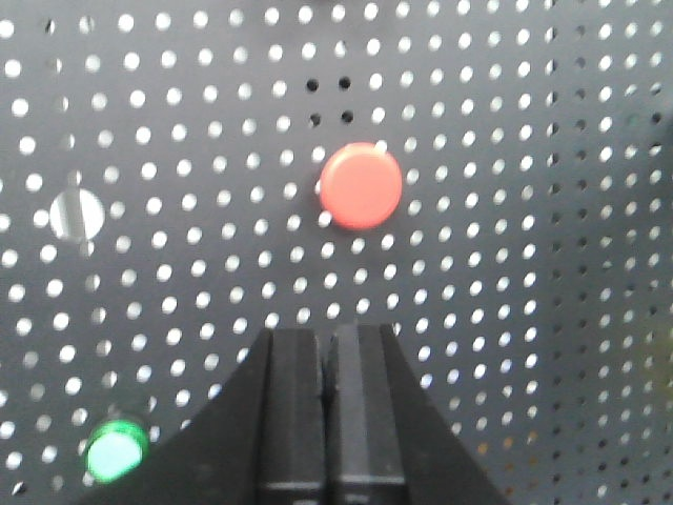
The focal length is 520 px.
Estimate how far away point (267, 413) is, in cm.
8.5
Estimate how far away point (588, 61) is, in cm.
27.4
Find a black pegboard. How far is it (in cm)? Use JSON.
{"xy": [526, 264], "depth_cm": 28.6}
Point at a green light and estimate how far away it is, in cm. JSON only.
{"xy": [114, 449], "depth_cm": 24.5}
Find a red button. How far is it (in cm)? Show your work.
Position in the image: (360, 186)
Edge pixels: (331, 215), (392, 154)
Span in the image = √((392 - 331)² + (215 - 154)²) = 86 px
Physical span ≈ 4.0 cm
Depth = focal length × physical span / span in the image = 520 × 4.0 / 86 = 24.2 cm
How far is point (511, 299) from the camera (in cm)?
28.7
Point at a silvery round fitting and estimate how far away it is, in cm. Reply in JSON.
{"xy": [77, 216], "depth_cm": 23.5}
